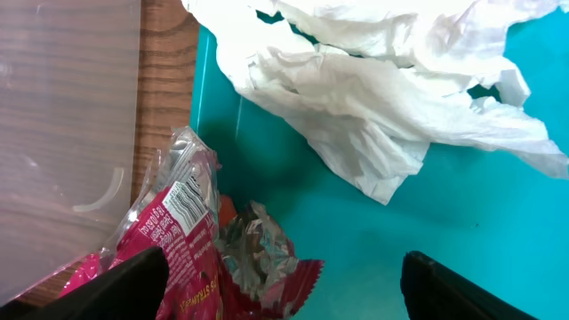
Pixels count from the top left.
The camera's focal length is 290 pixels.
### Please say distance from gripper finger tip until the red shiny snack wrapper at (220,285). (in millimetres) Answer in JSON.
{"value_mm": 22}

